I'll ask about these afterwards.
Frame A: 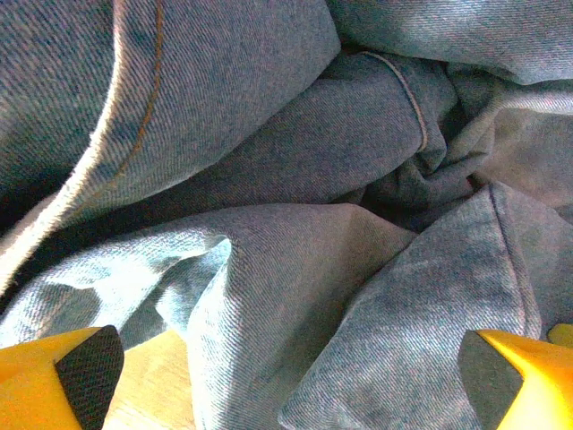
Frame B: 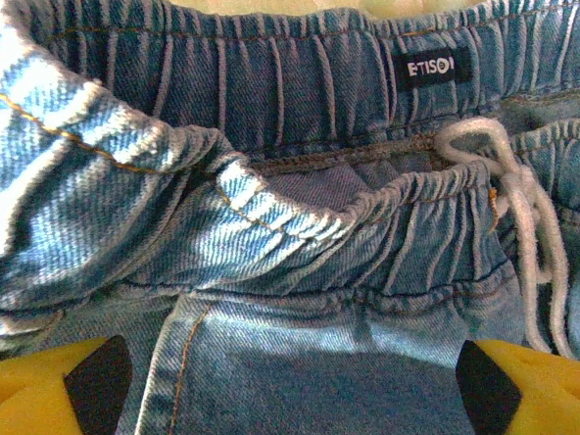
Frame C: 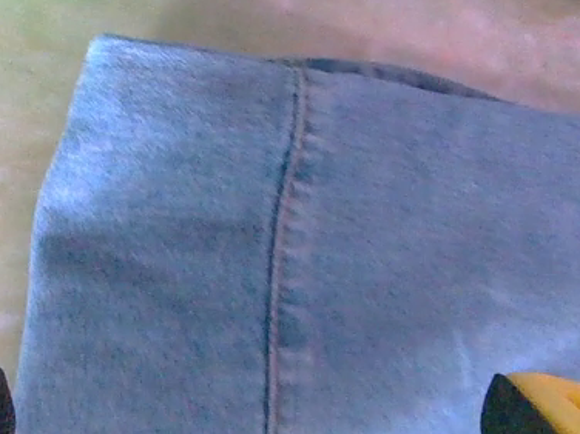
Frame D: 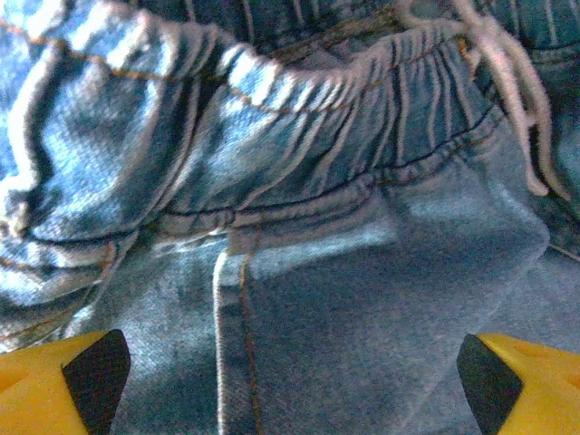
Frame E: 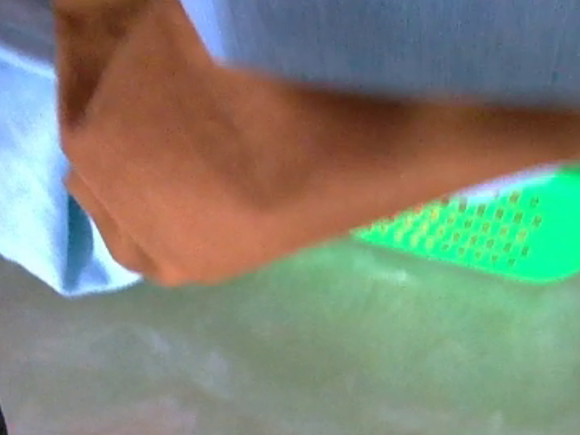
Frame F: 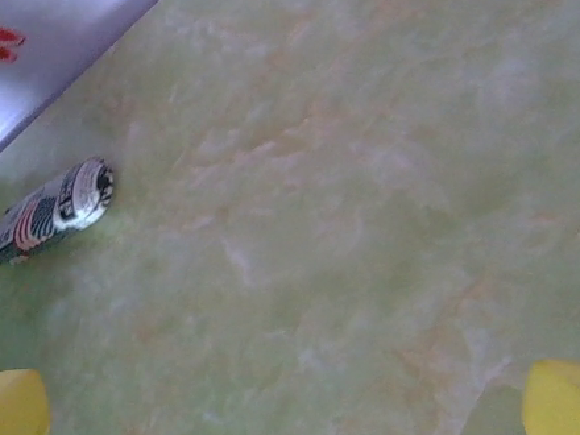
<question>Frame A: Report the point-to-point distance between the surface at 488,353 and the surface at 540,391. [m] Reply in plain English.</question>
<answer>The real-world distance between the surface at 488,353 and the surface at 540,391 is approximately 0.017 meters.</answer>
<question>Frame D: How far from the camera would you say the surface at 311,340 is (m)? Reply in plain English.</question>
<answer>The photo places the surface at 311,340 at a depth of 0.140 meters.</answer>
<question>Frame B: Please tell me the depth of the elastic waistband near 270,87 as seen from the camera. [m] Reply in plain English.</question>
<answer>The z-distance from the camera to the elastic waistband near 270,87 is 0.133 meters.</answer>
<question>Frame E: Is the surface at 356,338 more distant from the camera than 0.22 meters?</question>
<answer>yes</answer>
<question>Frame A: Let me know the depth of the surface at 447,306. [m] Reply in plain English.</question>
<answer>The surface at 447,306 appears at a camera distance of 0.139 meters.</answer>
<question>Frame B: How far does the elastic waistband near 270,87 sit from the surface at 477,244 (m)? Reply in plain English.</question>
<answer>A straight line from the surface at 477,244 to the elastic waistband near 270,87 would be 0.101 meters long.</answer>
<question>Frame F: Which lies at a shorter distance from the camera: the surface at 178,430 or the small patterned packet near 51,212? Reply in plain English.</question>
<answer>Of the two, the surface at 178,430 and the small patterned packet near 51,212, the one nearest the camera is the surface at 178,430.</answer>
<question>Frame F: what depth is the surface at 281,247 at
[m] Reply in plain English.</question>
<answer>As far as I can tell, the surface at 281,247 is 0.326 meters from the camera.</answer>
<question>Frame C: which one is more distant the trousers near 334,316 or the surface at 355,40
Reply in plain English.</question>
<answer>Of the trousers near 334,316 and the surface at 355,40, the more distant from the viewpoint is the surface at 355,40.</answer>
